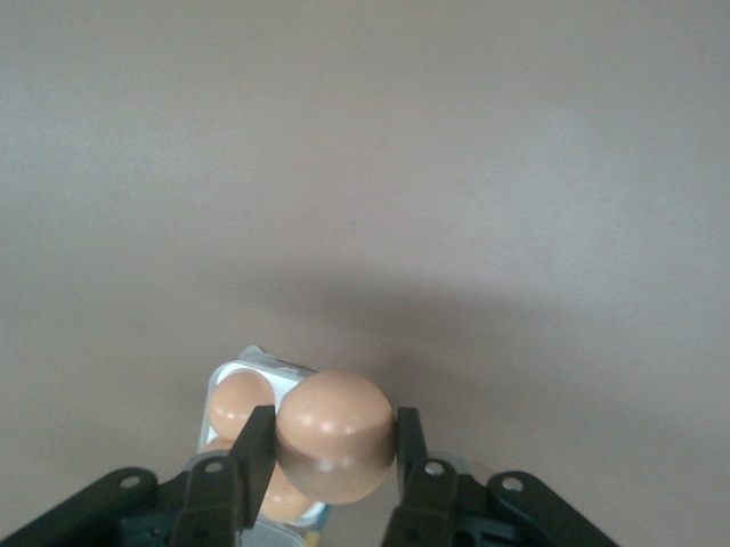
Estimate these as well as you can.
So is the egg near 337,437 further from the camera than 12 in, would you say? Answer: no
Give me the depth of the point at 682,205. (Unit: inches) A rough figure will do. Answer: 10
Please compare the point at 691,205 and the point at 249,296 and say which is nearer to the camera. Answer: point at 691,205
